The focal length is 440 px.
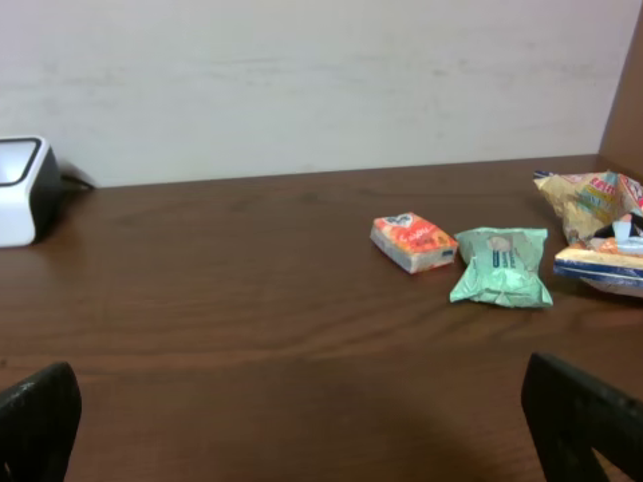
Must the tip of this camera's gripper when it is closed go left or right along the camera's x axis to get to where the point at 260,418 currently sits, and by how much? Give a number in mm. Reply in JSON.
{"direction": "left", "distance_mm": 34}

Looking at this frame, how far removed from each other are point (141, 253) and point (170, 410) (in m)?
0.203

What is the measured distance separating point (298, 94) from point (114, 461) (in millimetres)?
457

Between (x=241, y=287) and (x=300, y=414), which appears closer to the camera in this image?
(x=300, y=414)

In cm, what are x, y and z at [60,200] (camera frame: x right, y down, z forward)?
(-33.3, -5.2, 53.1)

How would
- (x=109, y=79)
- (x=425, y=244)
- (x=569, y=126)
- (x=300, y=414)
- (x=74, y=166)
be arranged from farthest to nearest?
(x=569, y=126), (x=74, y=166), (x=109, y=79), (x=425, y=244), (x=300, y=414)

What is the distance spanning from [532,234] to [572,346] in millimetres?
122

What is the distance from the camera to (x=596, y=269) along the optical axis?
0.350 m

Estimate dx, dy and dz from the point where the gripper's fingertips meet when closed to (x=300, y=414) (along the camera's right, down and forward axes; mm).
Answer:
(-7, 80, 193)

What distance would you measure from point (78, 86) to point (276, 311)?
372 millimetres

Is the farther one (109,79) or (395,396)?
(109,79)

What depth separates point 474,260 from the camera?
0.384 meters

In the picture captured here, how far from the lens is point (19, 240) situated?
43.9cm

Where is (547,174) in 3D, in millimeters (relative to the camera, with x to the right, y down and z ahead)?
(247, -73, 492)

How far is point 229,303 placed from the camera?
1.252 ft

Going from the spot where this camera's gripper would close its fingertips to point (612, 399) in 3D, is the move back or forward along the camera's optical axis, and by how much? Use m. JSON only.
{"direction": "back", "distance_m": 0.020}

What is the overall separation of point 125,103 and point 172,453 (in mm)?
422

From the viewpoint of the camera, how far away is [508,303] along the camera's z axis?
0.372 metres

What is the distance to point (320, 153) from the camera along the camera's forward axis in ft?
2.013

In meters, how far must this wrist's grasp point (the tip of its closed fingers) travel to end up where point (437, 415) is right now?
0.225

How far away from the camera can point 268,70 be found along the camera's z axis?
53.8 cm

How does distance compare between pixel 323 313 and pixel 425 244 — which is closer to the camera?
pixel 323 313

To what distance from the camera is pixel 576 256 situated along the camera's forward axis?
354 millimetres

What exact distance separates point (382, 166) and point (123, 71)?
36.8 centimetres

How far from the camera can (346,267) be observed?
433 millimetres

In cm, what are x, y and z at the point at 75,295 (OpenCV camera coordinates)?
(-22.5, 5.0, 38.1)

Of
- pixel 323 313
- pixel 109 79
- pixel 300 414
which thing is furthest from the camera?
pixel 109 79
